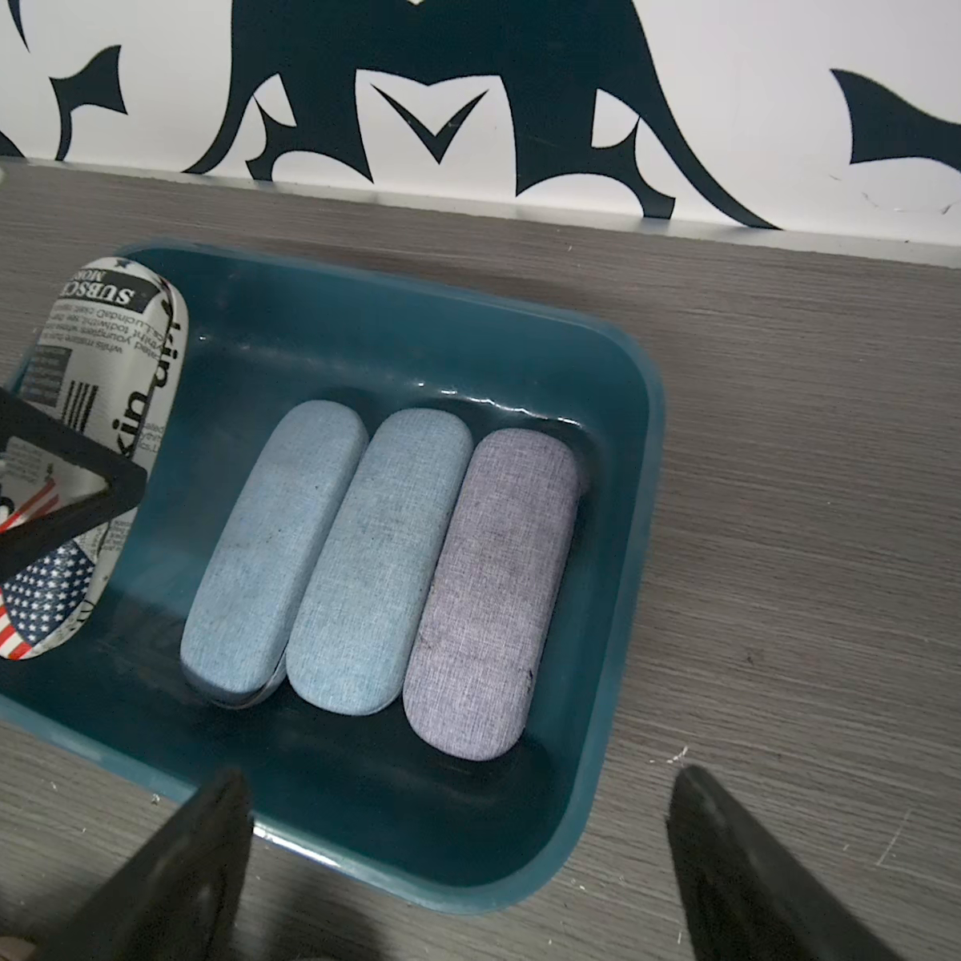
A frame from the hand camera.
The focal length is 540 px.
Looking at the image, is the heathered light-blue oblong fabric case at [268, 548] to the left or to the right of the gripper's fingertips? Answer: left
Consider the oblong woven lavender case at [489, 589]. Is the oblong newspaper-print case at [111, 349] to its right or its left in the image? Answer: left
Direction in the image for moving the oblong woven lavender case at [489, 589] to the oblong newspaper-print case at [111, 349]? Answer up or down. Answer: up
